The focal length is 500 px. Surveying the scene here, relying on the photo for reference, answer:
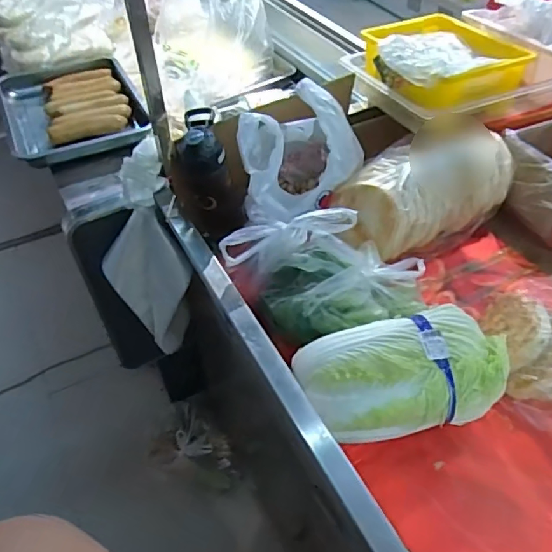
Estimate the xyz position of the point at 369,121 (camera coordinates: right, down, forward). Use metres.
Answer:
(0.171, -0.282, 0.920)

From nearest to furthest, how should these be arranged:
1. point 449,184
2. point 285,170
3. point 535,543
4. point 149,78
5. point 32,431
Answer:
point 535,543, point 149,78, point 449,184, point 285,170, point 32,431

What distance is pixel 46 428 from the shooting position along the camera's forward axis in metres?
1.06

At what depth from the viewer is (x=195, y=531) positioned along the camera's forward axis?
1067 mm

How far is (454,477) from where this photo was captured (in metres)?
0.61

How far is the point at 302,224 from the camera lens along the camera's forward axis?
2.235 ft

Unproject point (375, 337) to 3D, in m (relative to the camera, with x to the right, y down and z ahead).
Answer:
(0.118, 0.073, 0.597)

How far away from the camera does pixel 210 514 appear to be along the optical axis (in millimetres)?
1082

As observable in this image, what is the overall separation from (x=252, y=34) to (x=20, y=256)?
95.8cm

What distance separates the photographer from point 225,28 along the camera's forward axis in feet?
5.10

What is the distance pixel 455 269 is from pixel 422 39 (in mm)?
482

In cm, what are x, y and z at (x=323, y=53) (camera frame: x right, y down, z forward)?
(14.8, -69.6, 157.8)

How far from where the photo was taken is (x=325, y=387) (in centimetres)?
56.9

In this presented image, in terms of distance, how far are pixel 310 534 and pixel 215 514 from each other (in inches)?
12.31

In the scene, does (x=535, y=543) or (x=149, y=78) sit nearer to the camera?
(x=535, y=543)

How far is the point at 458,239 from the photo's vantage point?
2.772ft

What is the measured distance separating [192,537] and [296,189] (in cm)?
75.4

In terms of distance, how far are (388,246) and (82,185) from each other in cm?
52.2

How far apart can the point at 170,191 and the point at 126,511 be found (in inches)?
26.82

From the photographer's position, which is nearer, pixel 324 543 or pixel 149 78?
pixel 149 78

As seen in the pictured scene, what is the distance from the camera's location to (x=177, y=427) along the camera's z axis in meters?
1.12

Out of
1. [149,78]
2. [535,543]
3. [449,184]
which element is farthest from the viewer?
[449,184]

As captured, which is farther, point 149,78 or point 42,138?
point 42,138
